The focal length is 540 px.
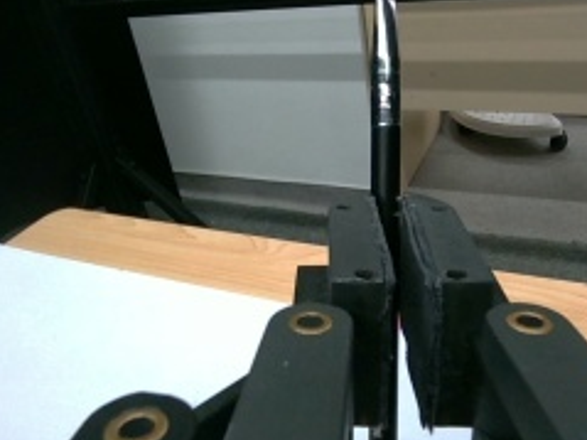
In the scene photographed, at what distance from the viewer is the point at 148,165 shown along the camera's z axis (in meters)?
1.617

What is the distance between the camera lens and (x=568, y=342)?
6.4cm

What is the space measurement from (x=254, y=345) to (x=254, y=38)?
124.5cm

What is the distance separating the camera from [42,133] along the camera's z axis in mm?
1454

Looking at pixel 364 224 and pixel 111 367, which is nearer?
pixel 364 224

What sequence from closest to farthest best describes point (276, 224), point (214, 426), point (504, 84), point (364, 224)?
point (214, 426)
point (364, 224)
point (504, 84)
point (276, 224)

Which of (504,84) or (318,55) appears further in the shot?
(318,55)

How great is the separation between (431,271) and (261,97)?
5.023ft

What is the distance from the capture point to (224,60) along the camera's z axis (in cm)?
154.6

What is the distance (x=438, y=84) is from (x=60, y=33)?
3.123 feet

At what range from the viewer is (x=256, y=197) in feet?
5.796

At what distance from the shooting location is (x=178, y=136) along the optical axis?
1788mm

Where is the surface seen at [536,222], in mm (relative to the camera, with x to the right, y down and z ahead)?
(672, 7, 1421)

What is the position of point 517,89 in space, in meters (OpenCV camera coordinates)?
(0.549, -0.320, 1.258)

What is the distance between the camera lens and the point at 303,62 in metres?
1.442

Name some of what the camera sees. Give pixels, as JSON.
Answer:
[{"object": "thin brush", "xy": [381, 60]}]

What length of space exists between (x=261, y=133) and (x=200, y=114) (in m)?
0.215

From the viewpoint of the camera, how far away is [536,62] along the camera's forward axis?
3.947 feet
